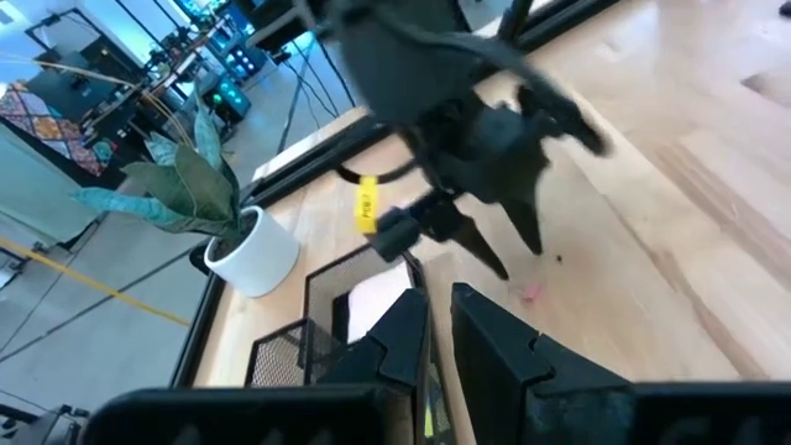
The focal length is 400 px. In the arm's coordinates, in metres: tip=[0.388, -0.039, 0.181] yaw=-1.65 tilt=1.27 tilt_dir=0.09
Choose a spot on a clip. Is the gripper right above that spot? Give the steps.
Clip: pixel (529, 293)
Spot straight below the gripper: below the image
Gap right in the image ≈ 0.003 m
Gap up in the image ≈ 0.137 m
Image right, in the arm's axes = (cos(yaw), sin(yaw)) = (cos(-1.65), sin(-1.65)) = (-0.079, -0.997)
Image up, in the arm's axes = (-sin(yaw), cos(yaw)) = (0.997, -0.079)
Move = gap right × image right + gap up × image up = 0.003 × (-0.079, -0.997) + 0.137 × (0.997, -0.079) = (0.136, -0.014) m
Goal = tip + move = (0.388, -0.039) + (0.136, -0.014) = (0.524, -0.053) m
Distance to move = √(0.136² + (-0.014)²) = 0.137 m
Lined up (within 0.02 m)? 0.137 ≥ 0.02, so no
